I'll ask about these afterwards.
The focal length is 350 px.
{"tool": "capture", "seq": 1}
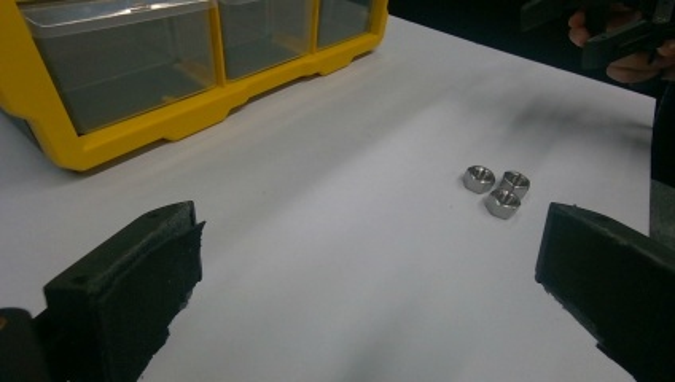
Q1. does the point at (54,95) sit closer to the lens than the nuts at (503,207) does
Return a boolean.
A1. True

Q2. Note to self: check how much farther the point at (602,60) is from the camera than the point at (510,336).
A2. 7.2 cm.

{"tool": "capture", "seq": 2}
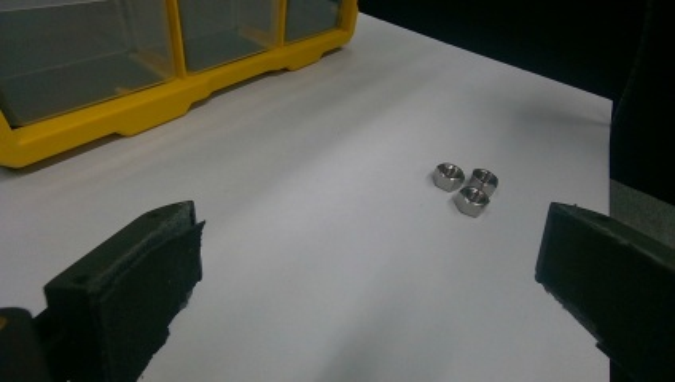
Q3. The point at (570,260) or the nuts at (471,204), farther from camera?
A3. The nuts at (471,204).

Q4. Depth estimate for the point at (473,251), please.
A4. 23.3 cm.

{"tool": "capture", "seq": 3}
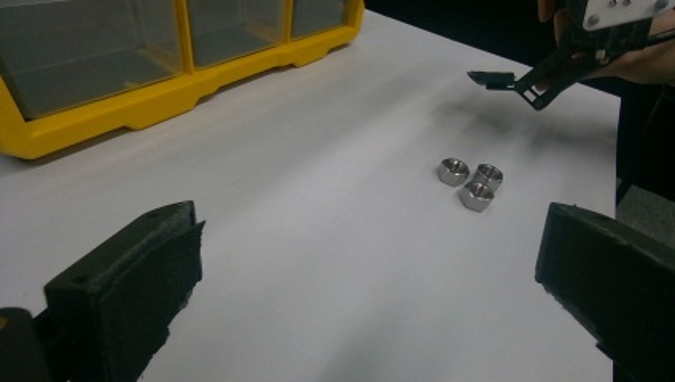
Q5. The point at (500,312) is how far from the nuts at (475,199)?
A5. 8.5 cm.

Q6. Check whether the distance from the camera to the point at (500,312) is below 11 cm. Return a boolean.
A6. False

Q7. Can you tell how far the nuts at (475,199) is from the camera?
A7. 25.3 cm.

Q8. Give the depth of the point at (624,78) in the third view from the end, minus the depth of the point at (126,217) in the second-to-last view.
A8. 13.2 cm.

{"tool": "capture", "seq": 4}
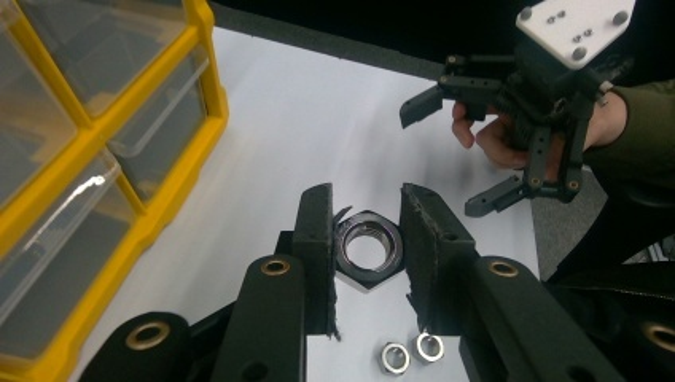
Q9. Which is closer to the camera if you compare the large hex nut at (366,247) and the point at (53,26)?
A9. The point at (53,26).

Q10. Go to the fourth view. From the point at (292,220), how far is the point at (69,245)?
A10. 16.3 cm.

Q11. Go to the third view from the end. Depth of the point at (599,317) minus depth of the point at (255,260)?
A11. -12.8 cm.

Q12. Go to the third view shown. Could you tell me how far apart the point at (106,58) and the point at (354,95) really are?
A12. 21.8 cm.

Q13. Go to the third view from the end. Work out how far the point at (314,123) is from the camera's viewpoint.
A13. 31.6 cm.

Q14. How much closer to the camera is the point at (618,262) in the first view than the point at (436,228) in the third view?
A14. 17.0 cm.

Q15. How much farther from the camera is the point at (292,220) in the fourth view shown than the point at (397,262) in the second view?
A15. 10.1 cm.

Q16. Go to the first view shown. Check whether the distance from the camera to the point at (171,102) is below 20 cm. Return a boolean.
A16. False

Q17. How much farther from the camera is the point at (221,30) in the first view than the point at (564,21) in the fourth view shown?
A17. 6.3 cm.

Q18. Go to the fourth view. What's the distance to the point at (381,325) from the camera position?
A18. 27.4 cm.

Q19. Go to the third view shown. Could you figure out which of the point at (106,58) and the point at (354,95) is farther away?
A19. The point at (354,95).

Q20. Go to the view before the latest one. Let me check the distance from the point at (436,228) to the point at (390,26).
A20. 42.2 cm.

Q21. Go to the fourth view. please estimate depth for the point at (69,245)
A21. 21.1 cm.

